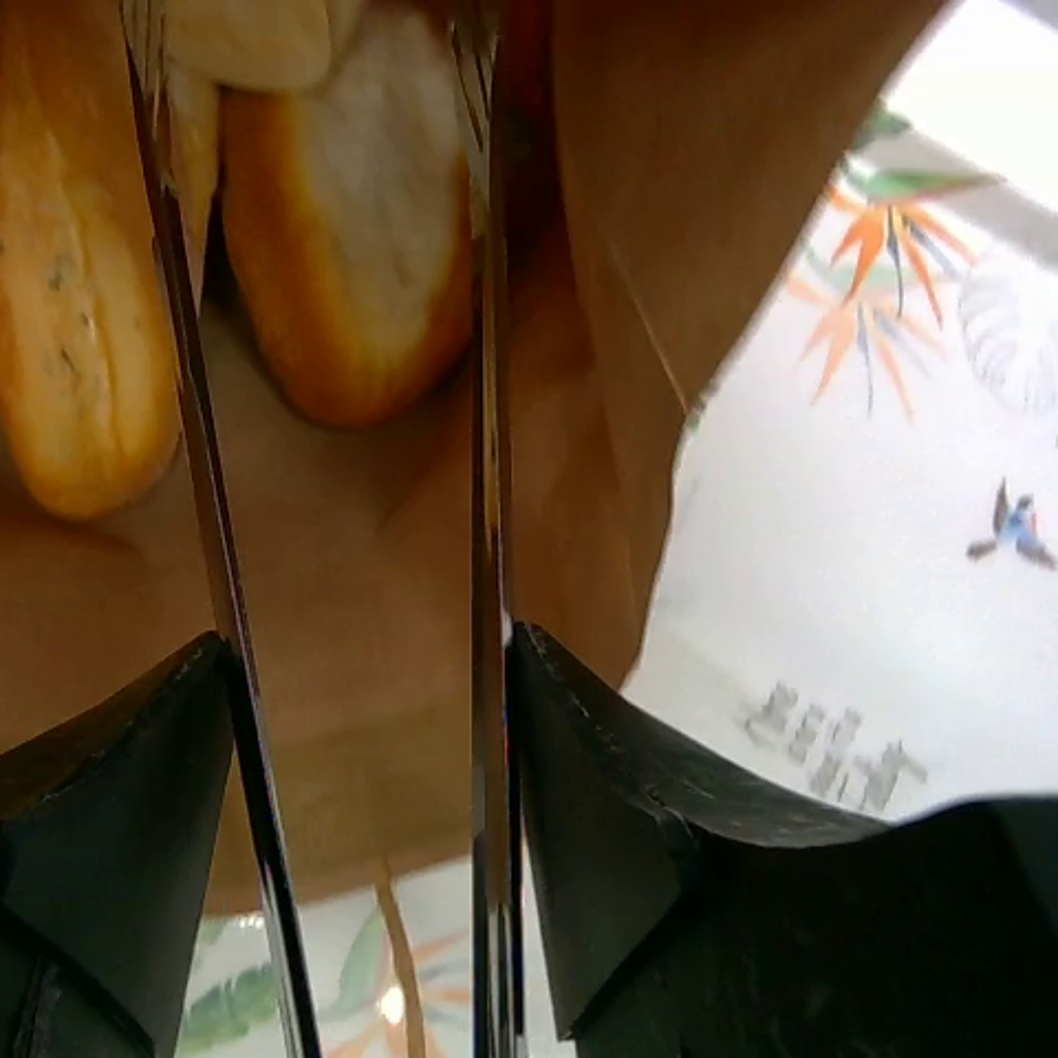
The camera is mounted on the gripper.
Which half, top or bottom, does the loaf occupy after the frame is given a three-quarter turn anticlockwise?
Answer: top
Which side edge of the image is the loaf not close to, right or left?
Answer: right
